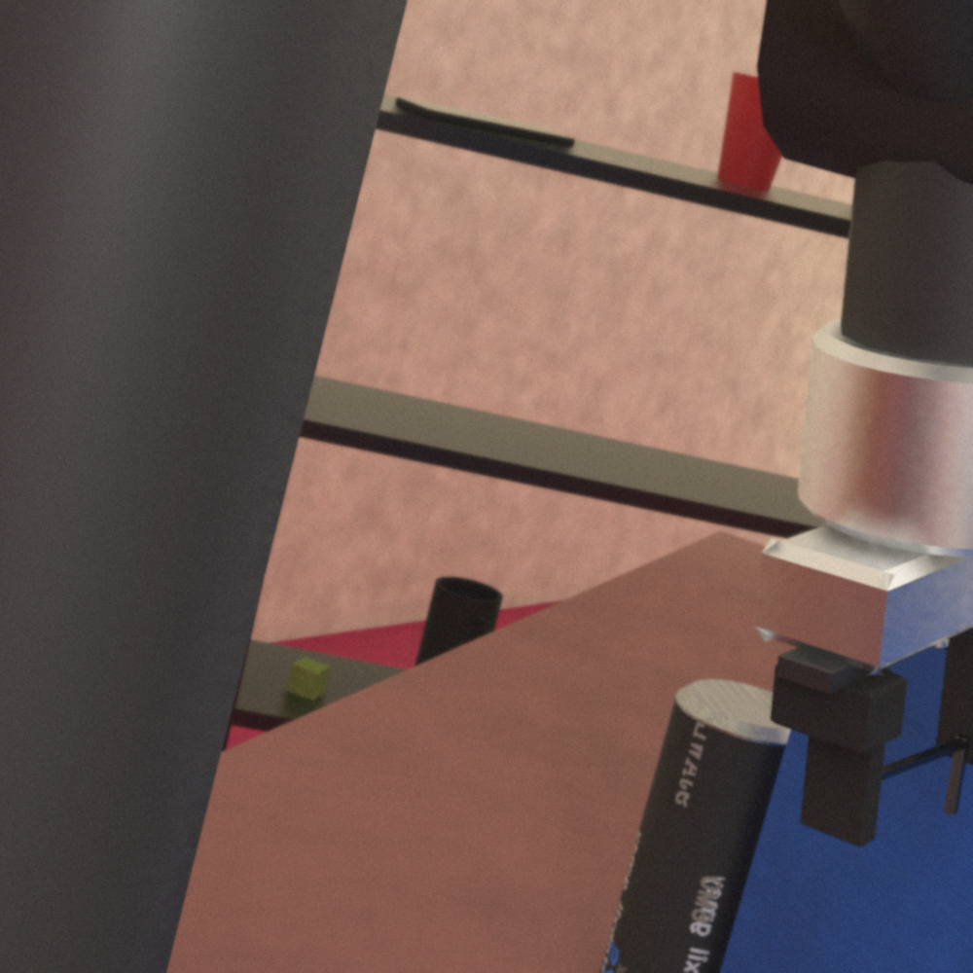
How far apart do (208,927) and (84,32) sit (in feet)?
2.029

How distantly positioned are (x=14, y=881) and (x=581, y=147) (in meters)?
1.729

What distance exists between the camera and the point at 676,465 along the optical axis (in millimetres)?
2041

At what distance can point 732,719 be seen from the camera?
2.465 ft

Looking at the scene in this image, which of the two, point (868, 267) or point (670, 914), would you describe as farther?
point (670, 914)

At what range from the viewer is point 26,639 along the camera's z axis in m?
0.233

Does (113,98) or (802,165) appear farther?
(802,165)

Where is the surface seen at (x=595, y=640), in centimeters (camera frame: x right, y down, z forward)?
(6.5, 9.2, 126.4)

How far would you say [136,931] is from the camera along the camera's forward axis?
0.254 metres

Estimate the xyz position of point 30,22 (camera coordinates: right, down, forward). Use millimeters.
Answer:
(-47, -48, 219)

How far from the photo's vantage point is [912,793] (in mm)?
648

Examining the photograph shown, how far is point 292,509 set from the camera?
378.4 cm

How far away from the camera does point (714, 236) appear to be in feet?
14.956

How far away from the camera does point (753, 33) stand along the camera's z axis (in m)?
4.412

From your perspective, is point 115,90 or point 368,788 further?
point 368,788

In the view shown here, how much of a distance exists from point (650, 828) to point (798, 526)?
1.177 metres

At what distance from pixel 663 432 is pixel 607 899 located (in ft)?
12.414
